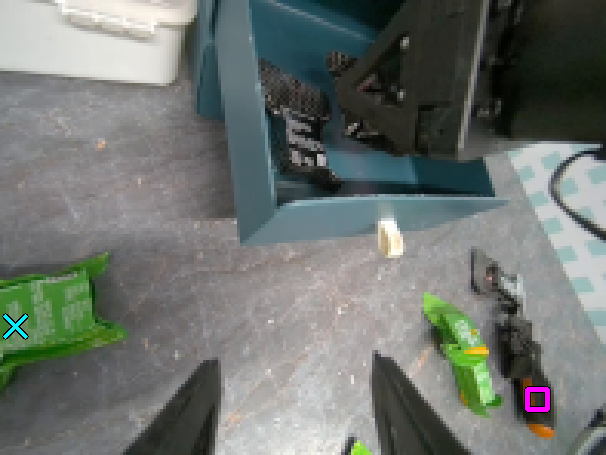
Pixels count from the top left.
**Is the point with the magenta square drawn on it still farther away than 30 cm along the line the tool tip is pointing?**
Nope.

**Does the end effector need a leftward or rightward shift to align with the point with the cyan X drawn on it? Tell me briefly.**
Left, that's it.

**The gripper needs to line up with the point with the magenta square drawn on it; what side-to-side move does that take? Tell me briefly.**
Estimate: 27.3 cm to the right.

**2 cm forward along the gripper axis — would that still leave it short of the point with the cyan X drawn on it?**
Yep.

